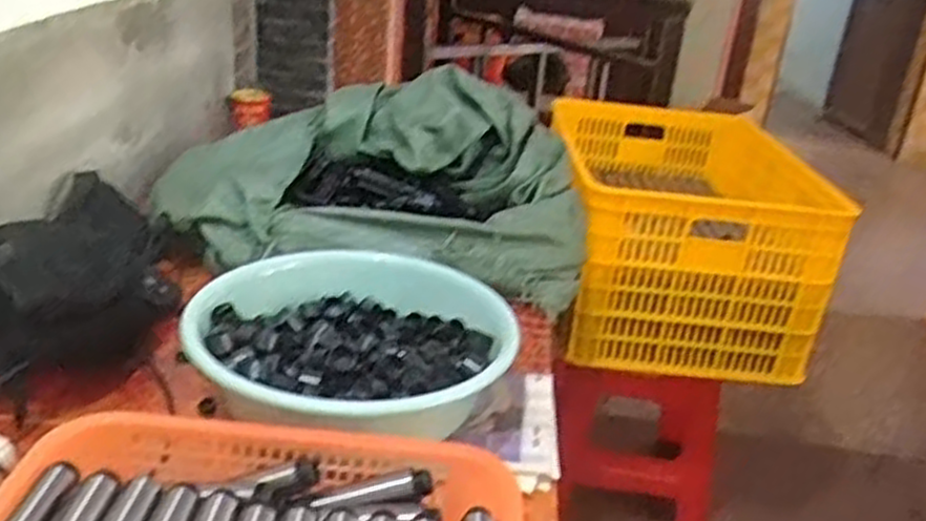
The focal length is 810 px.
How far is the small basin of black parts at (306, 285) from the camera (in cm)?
77.4
